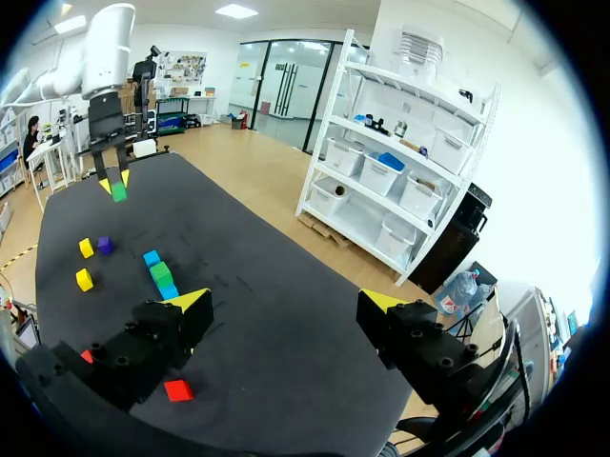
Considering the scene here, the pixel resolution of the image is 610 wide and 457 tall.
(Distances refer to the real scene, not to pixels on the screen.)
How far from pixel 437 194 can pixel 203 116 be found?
174.92 inches

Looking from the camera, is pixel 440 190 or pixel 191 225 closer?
pixel 191 225

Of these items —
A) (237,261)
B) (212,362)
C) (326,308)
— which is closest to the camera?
(212,362)

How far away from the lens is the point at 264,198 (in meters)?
1.997

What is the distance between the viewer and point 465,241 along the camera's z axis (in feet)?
3.475

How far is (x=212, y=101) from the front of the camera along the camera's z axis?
144.54 inches

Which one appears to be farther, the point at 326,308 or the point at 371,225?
the point at 371,225

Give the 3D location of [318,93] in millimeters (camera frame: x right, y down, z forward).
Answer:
(432, -2131, 2835)

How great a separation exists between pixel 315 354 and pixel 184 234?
39.1 centimetres

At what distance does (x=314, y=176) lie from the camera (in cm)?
167.9

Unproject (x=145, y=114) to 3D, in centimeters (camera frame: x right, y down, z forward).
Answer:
(-181.2, -132.6, 171.8)

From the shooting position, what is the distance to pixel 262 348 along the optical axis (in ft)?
0.930

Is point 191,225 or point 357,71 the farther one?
point 357,71

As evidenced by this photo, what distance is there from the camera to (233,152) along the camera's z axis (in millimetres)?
2816

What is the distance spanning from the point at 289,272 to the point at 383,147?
1.590 meters

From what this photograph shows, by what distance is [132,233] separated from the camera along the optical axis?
38.9 cm

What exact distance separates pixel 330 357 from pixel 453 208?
4.116ft

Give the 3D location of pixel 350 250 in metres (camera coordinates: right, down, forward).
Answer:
(0.489, 0.244, 1.658)

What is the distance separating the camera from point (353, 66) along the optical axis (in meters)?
1.085

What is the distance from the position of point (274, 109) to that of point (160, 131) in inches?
88.91

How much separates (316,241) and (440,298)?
1211mm

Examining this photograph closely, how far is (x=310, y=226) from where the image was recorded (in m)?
1.786

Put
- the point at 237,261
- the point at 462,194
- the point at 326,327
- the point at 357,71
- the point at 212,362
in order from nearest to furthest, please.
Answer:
1. the point at 212,362
2. the point at 326,327
3. the point at 237,261
4. the point at 462,194
5. the point at 357,71
